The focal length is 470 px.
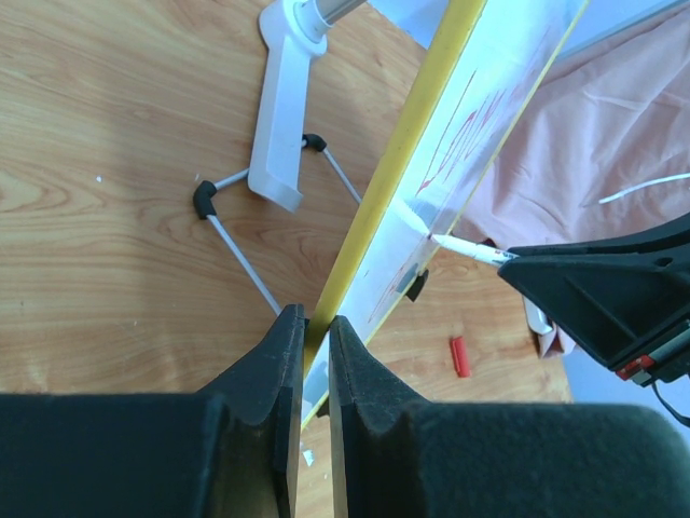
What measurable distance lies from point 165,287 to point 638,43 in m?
0.565

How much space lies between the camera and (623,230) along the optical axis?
66.0 cm

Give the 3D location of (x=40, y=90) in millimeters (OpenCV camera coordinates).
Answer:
(-154, -86, 226)

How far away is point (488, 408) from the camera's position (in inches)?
1.38

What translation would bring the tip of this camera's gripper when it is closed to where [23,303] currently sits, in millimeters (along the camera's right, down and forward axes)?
(-131, -1, 44)

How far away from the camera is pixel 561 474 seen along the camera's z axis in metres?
0.032

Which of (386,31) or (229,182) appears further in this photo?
(386,31)

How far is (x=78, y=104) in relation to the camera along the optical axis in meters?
0.240

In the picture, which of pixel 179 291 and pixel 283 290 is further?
pixel 283 290

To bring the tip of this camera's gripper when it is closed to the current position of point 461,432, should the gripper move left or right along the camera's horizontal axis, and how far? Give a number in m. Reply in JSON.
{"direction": "right", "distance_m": 0.018}

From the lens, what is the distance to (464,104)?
12.4cm

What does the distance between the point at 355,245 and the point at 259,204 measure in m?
0.217

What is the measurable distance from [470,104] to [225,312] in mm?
196

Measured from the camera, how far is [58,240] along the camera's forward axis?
0.696 feet

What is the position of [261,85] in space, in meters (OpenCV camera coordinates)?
(-0.067, -0.138, 0.367)

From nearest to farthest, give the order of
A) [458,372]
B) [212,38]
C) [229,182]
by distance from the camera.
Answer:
[229,182], [212,38], [458,372]

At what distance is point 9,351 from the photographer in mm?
184

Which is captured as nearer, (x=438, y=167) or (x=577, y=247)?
(x=438, y=167)

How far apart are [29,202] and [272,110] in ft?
0.597

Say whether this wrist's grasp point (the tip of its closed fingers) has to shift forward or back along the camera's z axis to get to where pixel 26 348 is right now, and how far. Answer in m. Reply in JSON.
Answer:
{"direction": "forward", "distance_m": 0.040}

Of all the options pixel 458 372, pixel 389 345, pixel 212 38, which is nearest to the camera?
pixel 212 38

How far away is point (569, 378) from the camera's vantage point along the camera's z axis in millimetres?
794

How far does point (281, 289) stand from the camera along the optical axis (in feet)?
1.054

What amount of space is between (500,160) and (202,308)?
47.8 cm

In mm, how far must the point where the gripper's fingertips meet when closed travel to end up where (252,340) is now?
150

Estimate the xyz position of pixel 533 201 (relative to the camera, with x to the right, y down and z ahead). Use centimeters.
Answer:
(25.2, -7.7, 63.9)

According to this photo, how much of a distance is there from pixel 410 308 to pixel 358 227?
338 mm
